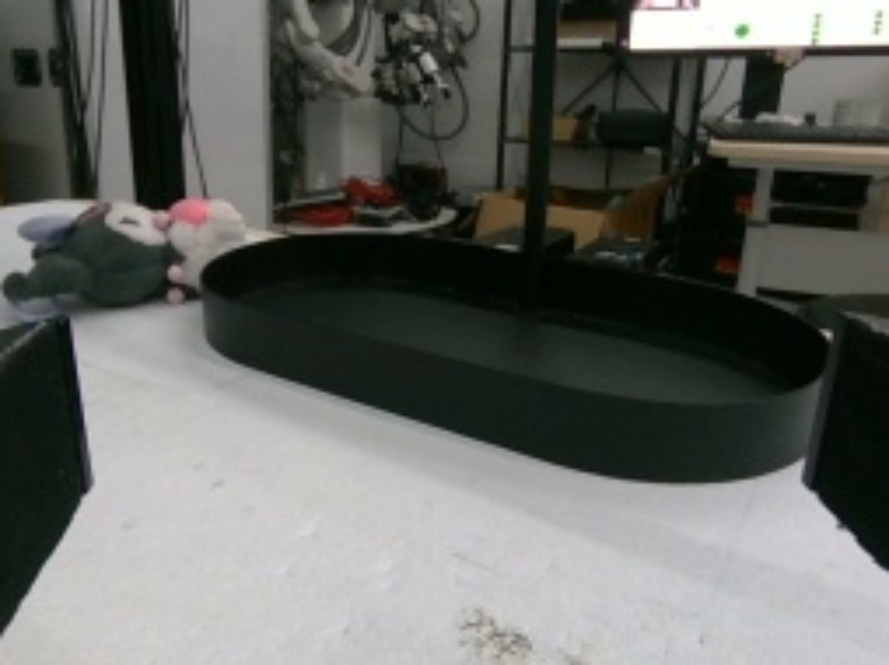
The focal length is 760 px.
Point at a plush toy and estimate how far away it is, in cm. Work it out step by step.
Location: (103, 253)
Endpoints: (37, 262), (169, 249)
Size in pixels = sqrt((169 - 37)^2 + (262 - 249)^2) = 133 px
True size: about 6.8 cm
Distance = focal length * true size / size in pixels = 760 * 6.8 / 133 = 38.9 cm
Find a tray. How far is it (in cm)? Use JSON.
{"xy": [638, 376], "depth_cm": 33.8}
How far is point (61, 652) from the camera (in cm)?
18.1
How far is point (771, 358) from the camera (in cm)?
33.8
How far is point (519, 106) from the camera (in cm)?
337.2
